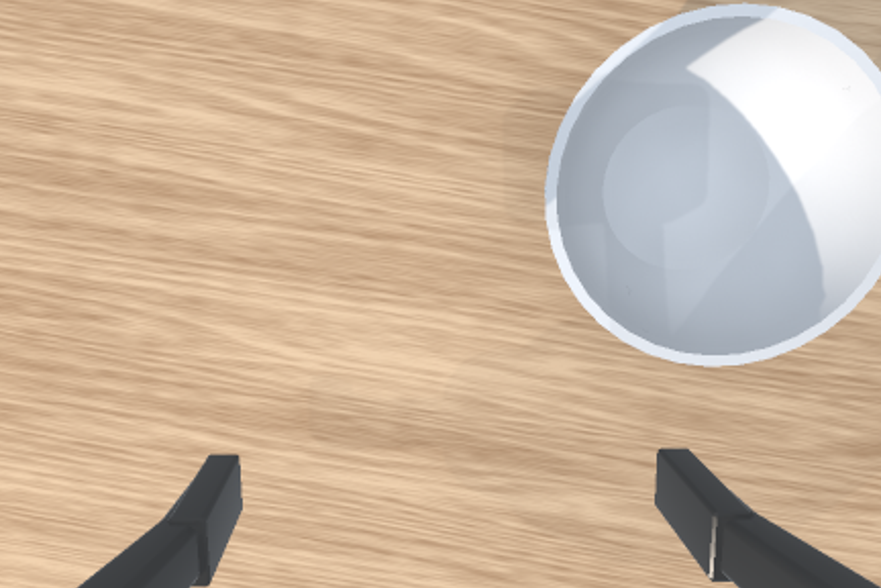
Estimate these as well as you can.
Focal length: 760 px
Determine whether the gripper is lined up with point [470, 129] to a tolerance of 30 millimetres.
No
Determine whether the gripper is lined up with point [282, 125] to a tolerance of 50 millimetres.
No
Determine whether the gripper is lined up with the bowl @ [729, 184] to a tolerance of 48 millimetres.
No
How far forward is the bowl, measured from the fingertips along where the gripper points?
69 millimetres
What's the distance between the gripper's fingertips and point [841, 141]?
143 millimetres
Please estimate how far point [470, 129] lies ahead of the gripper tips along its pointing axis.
76 millimetres
